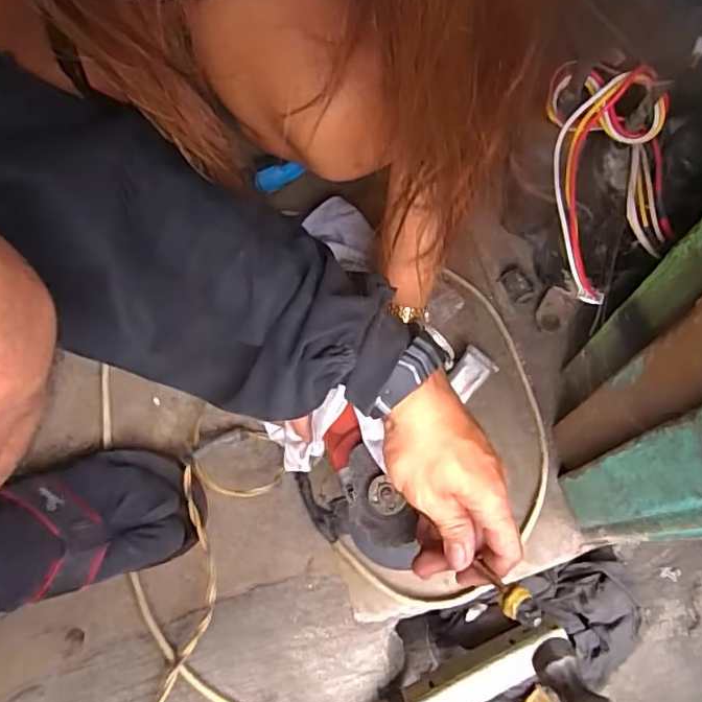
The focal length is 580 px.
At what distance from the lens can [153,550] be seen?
1.733 ft

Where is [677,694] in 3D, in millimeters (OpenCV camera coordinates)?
(326, 340, 567)

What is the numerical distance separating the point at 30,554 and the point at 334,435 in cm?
25.1

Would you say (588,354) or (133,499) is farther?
(133,499)

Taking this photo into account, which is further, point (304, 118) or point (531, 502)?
point (531, 502)

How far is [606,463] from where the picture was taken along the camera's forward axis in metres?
0.407

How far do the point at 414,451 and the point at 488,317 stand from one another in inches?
10.59

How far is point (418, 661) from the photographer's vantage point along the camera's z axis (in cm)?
60.1

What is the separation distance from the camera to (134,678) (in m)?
0.545

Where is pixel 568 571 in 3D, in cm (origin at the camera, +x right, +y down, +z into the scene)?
(22.0, 22.0, 57.7)

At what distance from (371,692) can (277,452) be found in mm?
227

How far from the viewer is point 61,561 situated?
0.509 metres

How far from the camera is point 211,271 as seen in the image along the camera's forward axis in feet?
1.161

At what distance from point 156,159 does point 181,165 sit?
0.044ft

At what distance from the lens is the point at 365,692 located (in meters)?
0.542

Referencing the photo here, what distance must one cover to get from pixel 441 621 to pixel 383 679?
0.075 metres

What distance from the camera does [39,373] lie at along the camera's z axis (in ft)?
0.872

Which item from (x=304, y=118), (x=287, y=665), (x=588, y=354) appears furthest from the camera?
(x=287, y=665)

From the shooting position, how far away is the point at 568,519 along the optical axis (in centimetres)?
53.8

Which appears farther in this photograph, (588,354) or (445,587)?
(445,587)

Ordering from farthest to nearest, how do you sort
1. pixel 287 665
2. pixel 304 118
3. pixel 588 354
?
pixel 287 665 > pixel 588 354 > pixel 304 118

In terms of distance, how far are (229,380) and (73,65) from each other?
0.684 ft

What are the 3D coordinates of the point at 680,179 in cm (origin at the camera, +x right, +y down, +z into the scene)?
(22.0, -11.4, 35.7)
